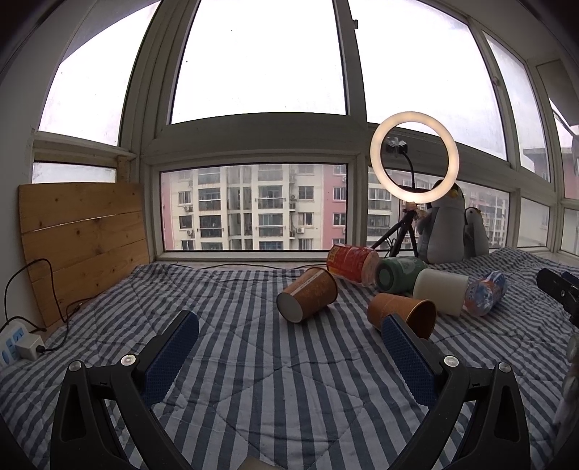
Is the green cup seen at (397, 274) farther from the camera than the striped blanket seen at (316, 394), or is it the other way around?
green cup

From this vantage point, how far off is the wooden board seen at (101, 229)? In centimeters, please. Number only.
42.3

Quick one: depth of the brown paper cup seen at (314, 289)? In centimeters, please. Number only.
33.7

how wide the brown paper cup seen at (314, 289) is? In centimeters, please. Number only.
5.9

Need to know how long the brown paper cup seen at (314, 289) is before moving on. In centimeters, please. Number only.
10.3

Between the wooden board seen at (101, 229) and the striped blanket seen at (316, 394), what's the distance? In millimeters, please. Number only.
600

